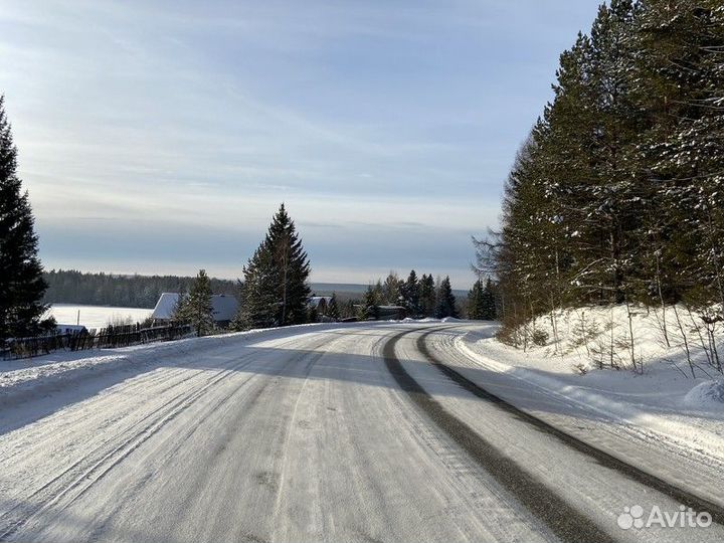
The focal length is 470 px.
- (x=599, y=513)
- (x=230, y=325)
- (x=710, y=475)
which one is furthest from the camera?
(x=230, y=325)

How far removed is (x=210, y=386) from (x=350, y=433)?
13.1ft

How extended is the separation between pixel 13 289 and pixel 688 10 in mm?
29881

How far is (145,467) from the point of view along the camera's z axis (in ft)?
14.4

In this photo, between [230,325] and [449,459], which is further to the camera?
[230,325]

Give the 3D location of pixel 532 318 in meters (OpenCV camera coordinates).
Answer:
(7.85, 2.15, 21.80)

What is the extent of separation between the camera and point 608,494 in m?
4.12

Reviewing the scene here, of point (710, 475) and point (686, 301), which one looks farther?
point (686, 301)

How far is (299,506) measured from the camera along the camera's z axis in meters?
3.65

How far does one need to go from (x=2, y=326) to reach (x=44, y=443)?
2416 centimetres

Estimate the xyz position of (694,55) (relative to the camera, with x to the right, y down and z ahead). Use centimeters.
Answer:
(840, -545, 1197)

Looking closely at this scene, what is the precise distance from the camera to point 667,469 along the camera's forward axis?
4.85 metres

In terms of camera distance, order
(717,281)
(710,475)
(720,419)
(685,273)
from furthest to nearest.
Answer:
(685,273)
(717,281)
(720,419)
(710,475)

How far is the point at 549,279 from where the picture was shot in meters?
20.7

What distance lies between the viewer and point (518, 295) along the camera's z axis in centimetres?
2488

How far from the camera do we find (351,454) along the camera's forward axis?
197 inches

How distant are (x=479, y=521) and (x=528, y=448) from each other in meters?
2.24

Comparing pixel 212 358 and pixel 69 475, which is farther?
pixel 212 358

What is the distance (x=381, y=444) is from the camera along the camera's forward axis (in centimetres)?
536

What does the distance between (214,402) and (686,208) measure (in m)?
12.2

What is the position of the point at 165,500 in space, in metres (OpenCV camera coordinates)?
(-1.53, 1.78, 3.69)

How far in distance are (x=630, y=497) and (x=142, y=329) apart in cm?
2308

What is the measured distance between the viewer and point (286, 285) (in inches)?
1788
